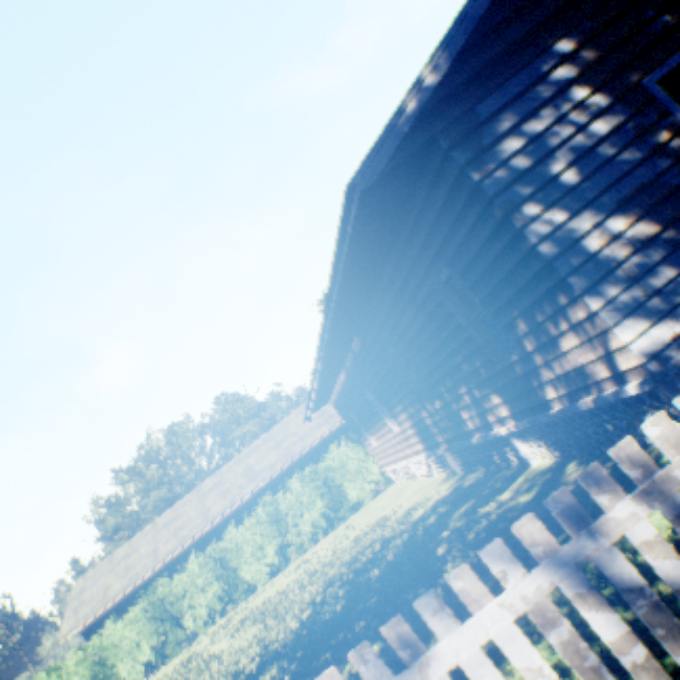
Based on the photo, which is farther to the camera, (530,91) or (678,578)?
(530,91)

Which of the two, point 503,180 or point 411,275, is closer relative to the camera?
point 503,180

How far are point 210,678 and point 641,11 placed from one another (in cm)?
1435

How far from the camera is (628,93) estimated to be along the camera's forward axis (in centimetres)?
821

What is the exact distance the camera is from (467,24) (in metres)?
7.68

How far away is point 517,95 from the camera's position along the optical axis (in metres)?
8.12

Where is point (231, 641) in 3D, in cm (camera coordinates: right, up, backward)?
(-320, -884, -1849)

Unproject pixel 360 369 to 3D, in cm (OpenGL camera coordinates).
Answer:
(45, -89, -1857)

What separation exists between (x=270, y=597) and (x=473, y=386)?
42.9ft

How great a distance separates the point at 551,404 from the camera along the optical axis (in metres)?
9.98

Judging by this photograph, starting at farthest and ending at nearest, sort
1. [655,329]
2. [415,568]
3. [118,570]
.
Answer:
[118,570] → [415,568] → [655,329]

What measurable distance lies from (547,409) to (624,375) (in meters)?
2.35

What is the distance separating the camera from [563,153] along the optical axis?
7989 mm

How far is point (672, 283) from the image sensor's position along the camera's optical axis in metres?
7.72

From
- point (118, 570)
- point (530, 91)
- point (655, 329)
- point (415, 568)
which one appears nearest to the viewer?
point (655, 329)

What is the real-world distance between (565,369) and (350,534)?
14.6m

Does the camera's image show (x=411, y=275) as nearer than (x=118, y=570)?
Yes

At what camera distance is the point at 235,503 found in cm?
2955

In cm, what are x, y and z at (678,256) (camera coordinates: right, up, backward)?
(345, 81, -780)

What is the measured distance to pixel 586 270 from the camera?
7.69 metres

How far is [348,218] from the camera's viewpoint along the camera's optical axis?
788cm

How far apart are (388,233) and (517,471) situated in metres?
5.38

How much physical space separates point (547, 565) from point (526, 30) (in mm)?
6925
